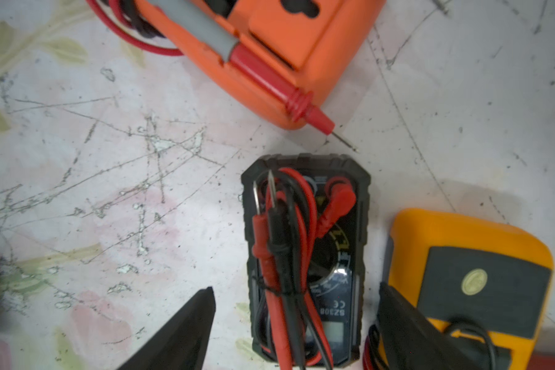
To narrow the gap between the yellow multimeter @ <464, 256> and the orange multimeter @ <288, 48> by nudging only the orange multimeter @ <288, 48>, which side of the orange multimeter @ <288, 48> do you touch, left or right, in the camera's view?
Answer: Left.
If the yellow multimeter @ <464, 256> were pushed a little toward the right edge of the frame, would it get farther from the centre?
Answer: Yes.
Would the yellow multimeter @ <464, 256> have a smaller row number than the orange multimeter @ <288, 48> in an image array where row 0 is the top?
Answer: No.
